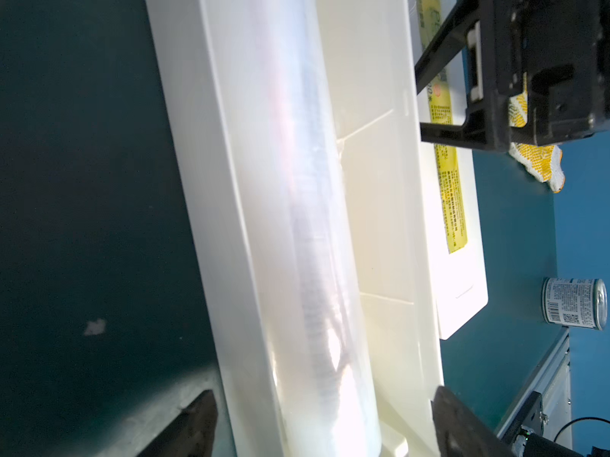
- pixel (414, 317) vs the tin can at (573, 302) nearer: pixel (414, 317)
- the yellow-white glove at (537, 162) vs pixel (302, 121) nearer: pixel (302, 121)
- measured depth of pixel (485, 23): 115 mm
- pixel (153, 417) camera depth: 113 mm
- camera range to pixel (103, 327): 106 mm
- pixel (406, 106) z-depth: 116 mm
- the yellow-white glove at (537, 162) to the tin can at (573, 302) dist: 202 mm
